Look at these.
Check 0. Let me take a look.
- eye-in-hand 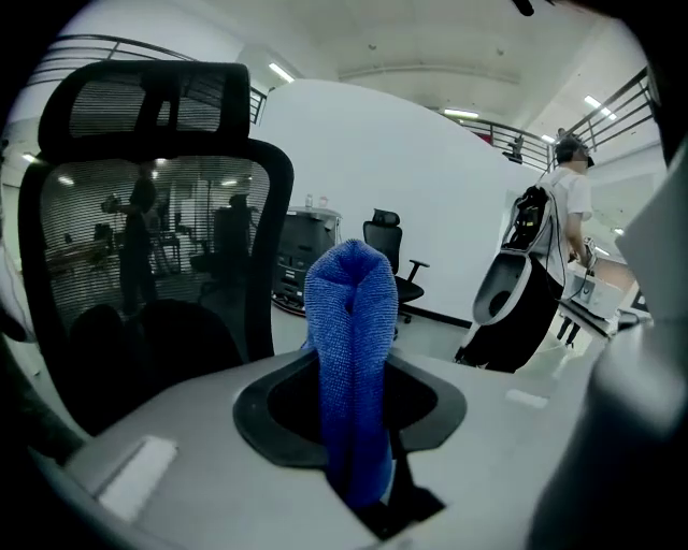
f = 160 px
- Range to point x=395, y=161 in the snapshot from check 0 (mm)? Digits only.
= 1627
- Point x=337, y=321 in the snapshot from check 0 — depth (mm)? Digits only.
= 93
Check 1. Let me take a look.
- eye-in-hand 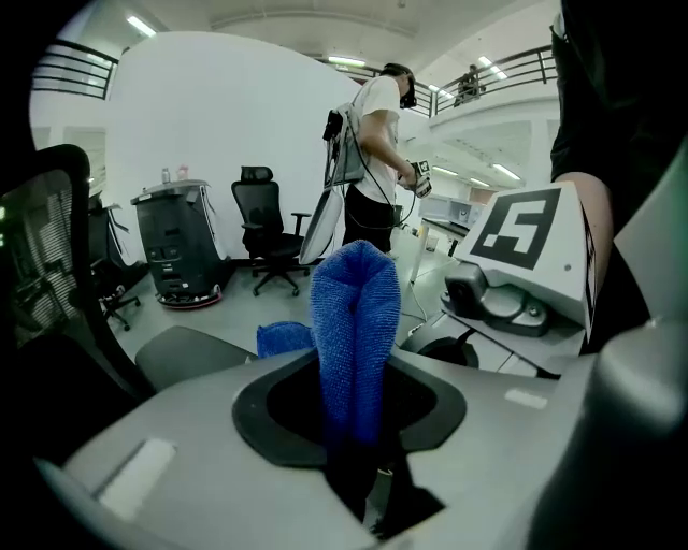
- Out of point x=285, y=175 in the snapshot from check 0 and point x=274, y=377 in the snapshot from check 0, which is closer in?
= point x=274, y=377 in the snapshot from check 0
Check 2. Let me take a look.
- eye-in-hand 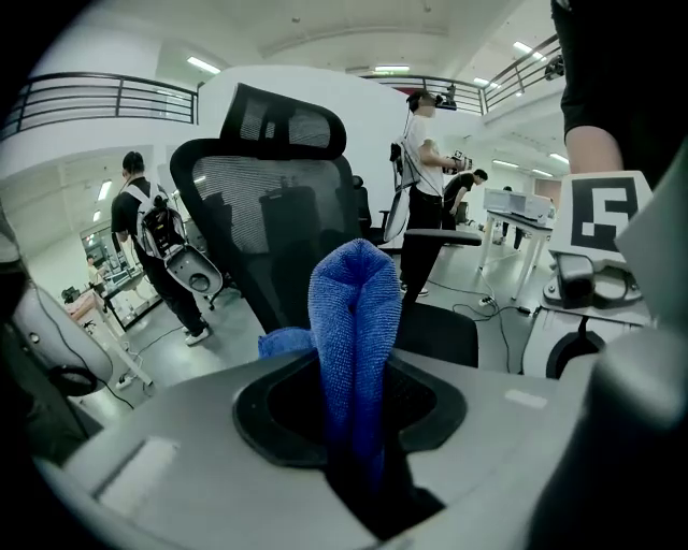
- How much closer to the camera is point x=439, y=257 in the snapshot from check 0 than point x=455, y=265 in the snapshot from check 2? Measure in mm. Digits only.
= 257
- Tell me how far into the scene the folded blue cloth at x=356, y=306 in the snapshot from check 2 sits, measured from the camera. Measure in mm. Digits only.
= 99
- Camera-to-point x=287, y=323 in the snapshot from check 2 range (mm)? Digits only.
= 343
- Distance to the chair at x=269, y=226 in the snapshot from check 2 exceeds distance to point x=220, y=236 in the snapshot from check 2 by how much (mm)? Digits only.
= 80
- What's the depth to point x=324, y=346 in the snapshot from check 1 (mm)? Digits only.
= 86
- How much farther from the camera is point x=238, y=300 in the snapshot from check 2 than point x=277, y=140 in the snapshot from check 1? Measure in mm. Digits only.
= 336
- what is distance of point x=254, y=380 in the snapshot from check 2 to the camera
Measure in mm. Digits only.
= 60
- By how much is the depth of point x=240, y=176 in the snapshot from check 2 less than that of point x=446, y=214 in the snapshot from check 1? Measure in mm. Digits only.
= 1232
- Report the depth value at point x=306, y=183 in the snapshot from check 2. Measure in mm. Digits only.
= 401
